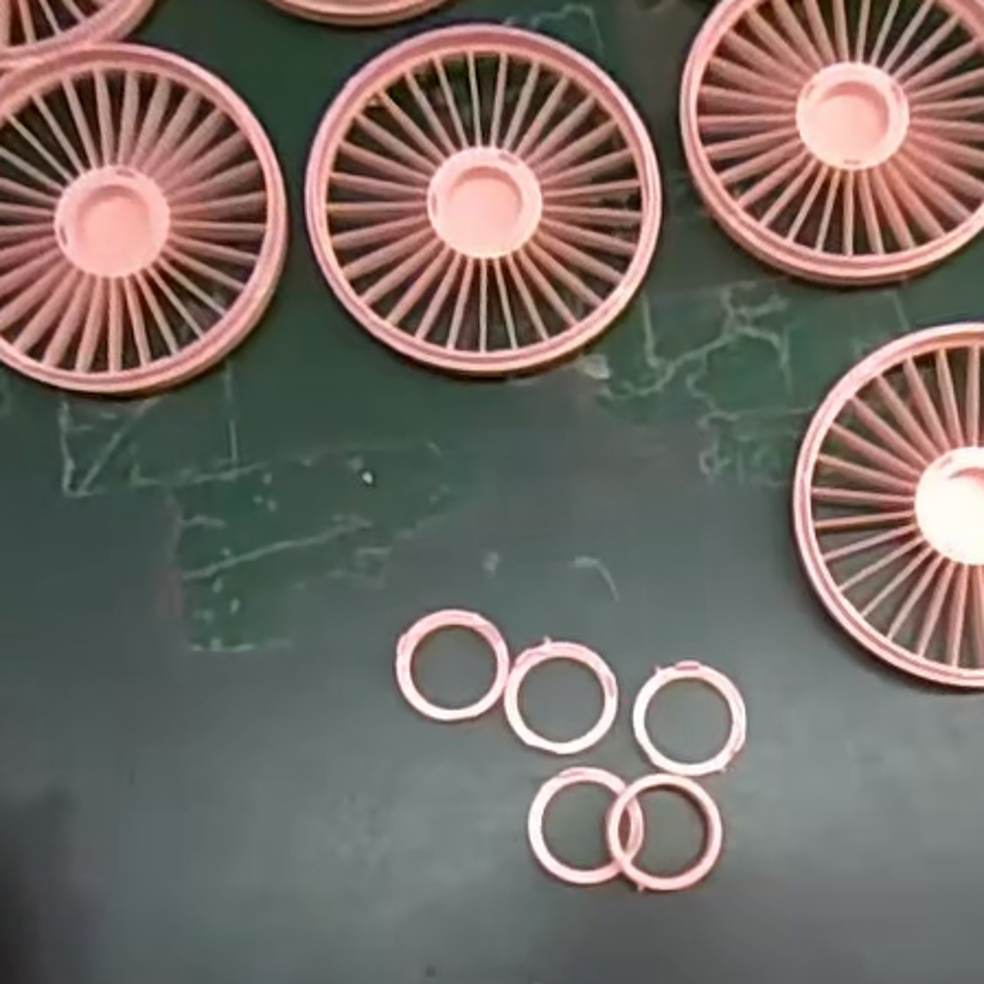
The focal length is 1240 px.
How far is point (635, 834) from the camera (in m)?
0.296
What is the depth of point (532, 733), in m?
0.302
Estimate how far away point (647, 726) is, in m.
0.301
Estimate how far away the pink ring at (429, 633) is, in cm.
30.6
